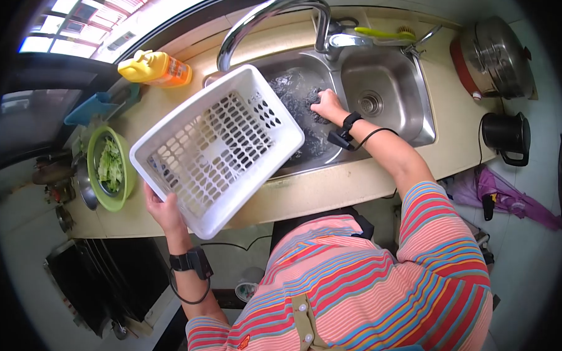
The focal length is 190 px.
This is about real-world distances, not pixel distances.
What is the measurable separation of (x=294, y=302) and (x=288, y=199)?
1.173ft

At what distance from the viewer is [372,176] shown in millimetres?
527

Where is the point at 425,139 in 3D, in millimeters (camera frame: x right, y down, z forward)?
(488, -123, 498)

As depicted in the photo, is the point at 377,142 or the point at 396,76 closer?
the point at 377,142

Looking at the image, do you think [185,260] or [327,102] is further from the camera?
[327,102]

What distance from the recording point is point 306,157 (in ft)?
2.158

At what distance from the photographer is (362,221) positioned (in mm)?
459

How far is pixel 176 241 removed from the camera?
31.7cm

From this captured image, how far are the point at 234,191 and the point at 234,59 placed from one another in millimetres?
398

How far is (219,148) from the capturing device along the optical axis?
1.741ft

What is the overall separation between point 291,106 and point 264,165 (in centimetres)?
22.7

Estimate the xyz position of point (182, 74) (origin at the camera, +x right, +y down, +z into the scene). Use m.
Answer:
(-0.284, -0.290, 0.439)

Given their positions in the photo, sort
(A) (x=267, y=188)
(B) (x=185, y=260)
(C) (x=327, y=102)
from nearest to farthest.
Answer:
(B) (x=185, y=260) < (C) (x=327, y=102) < (A) (x=267, y=188)

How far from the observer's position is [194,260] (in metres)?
0.316

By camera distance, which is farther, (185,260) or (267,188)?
(267,188)

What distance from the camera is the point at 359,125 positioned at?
1.321ft

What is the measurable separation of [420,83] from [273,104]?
1.673ft

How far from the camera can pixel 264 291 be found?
10.92 inches

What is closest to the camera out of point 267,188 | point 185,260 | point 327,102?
point 185,260

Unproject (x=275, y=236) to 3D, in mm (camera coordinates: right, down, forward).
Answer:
(-20, 228, 684)

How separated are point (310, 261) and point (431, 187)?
234 mm

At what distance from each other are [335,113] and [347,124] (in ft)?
0.198

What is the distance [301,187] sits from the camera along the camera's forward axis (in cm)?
54.8
